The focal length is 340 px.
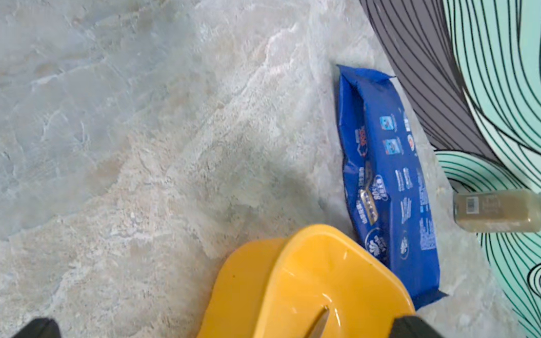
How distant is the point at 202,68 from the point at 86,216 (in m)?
0.127

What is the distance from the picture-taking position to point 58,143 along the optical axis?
0.175 meters

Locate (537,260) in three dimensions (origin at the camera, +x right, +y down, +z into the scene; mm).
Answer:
(405, 128, 609)

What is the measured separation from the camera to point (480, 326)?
0.535 metres

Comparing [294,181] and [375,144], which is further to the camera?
[375,144]

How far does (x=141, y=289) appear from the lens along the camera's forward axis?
201mm

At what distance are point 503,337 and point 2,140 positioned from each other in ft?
2.264

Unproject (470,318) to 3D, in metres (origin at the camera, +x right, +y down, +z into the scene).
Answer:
(0.259, 0.182, 0.515)

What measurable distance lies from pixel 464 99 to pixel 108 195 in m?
0.467

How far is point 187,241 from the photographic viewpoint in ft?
0.739

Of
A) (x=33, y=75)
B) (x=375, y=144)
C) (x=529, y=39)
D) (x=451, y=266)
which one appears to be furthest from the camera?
(x=451, y=266)

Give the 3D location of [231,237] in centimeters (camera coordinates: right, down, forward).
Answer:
(-3.0, 4.5, 25.1)

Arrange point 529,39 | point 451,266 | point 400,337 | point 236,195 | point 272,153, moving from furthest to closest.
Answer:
1. point 451,266
2. point 529,39
3. point 272,153
4. point 236,195
5. point 400,337

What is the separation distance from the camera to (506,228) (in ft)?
1.620

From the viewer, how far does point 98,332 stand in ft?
0.595

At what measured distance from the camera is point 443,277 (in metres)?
0.475

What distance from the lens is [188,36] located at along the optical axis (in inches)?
9.60

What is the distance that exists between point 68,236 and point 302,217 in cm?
18.8

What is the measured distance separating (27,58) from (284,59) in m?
0.210

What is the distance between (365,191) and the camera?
1.108 feet

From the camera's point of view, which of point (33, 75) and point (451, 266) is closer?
point (33, 75)

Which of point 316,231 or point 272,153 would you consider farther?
point 272,153

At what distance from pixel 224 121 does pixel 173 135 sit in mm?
46
